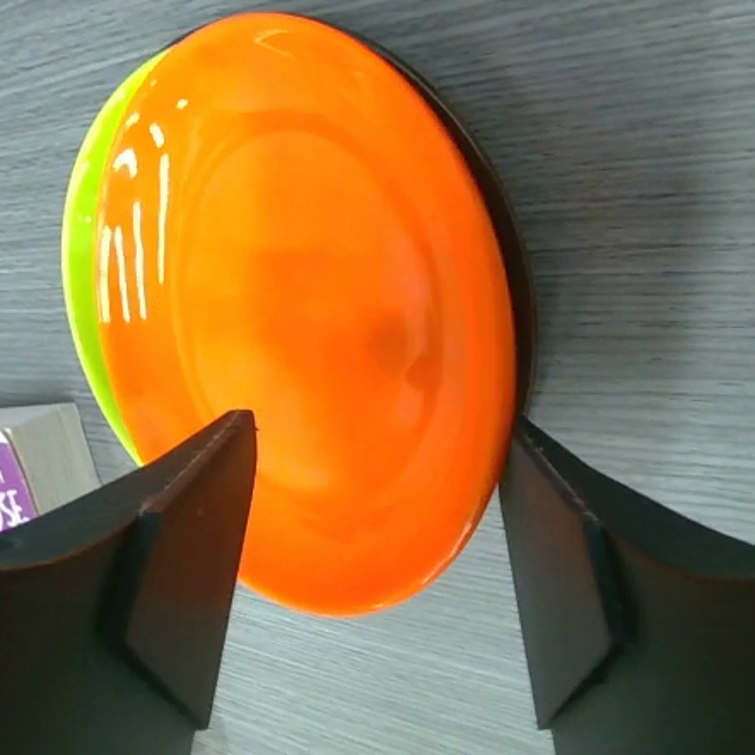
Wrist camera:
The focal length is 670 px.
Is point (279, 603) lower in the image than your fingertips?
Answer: Yes
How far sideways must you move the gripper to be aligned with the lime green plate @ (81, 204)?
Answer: Left by 8.9 cm
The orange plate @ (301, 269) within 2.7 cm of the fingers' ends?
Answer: No
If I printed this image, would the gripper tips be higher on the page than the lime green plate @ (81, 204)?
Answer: No
